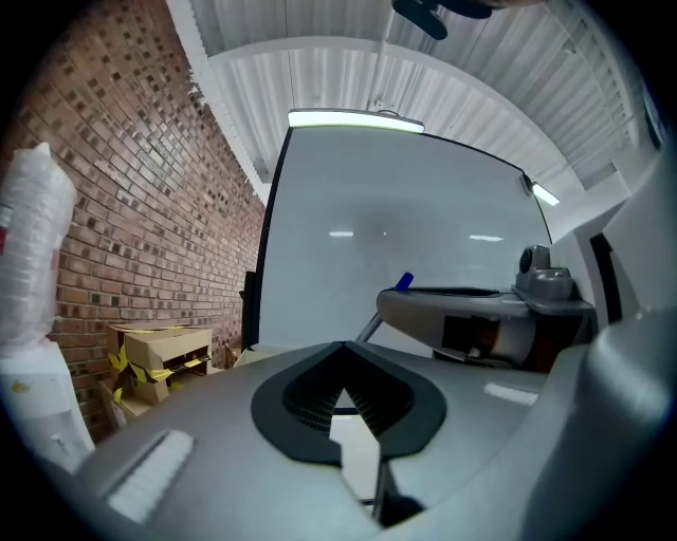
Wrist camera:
So how far away from us is pixel (x=430, y=166) in this picture?

~44.3 cm

distance from camera to pixel (x=402, y=245)?

~38.4 cm

Is pixel (x=236, y=310) more distant from the camera than 100 cm? Yes or no?

Yes

How far off is pixel (x=272, y=210) from whoever took this picture?

~40.3 cm

distance camera pixel (x=398, y=221)

~39.8 cm

Tell me the distance from the camera to pixel (x=385, y=196).

~41.3 cm

Estimate, in the real 3D scene, the distance from pixel (x=385, y=196) to pixel (x=398, y=221).

~8.4 cm

